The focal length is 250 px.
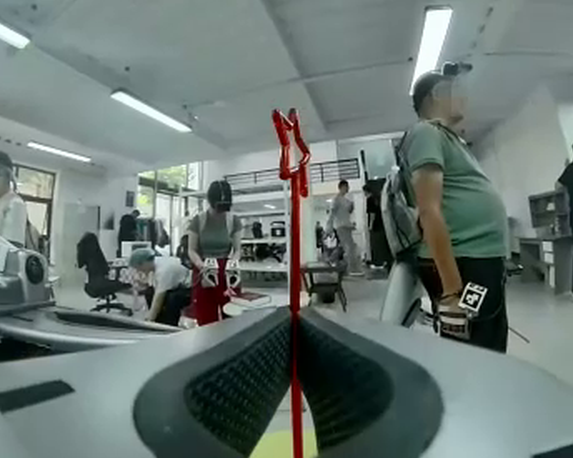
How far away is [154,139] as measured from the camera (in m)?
4.127

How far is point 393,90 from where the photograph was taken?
2.997 meters

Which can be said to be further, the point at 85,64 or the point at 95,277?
the point at 95,277

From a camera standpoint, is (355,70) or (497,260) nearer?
(497,260)

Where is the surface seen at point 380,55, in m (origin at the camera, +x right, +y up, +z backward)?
(1.065, 1.900, -2.267)

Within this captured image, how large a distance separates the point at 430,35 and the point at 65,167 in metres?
7.207

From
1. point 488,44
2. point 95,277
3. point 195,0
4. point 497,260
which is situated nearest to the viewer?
point 497,260

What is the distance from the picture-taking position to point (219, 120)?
3735 mm

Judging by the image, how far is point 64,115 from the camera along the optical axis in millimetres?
2886

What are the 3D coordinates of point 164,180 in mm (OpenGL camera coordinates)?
(-3015, 1109, -5733)

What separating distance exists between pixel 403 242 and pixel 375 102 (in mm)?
3143

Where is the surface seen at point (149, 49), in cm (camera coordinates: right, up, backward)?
(-144.8, 178.6, -197.4)

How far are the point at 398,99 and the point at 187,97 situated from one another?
3098 millimetres

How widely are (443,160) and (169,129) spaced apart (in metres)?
4.152

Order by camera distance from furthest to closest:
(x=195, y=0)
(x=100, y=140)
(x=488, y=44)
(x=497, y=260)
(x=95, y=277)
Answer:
(x=100, y=140) → (x=95, y=277) → (x=488, y=44) → (x=195, y=0) → (x=497, y=260)

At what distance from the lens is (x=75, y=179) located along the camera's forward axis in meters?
4.913

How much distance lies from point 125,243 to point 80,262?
3.338ft

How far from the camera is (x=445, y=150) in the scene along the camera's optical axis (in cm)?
84.6

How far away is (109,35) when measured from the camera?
1.676 metres

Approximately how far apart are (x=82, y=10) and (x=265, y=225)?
4.043 m

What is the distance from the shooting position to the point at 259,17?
1.557m

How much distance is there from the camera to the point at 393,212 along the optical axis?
1.081 metres

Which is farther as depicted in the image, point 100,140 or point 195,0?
point 100,140
